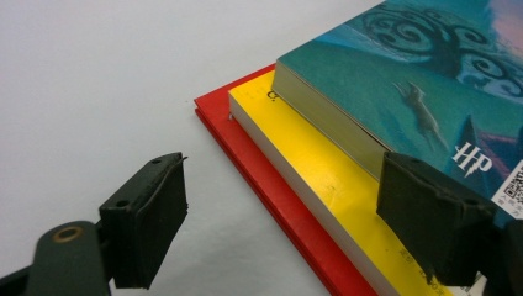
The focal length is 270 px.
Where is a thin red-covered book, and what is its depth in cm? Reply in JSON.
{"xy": [259, 172], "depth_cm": 13.5}
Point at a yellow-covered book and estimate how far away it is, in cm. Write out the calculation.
Pixel: (320, 179)
Opposite edges: (314, 214), (366, 173)
Size in the image = sqrt((366 - 314)^2 + (214 - 173)^2) = 66 px
Actual size: about 2.9 cm
Depth = focal length * actual size / size in the image = 270 * 2.9 / 66 = 11.9 cm
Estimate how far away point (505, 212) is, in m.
0.078
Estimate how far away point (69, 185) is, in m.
0.140
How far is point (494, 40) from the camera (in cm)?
14.1
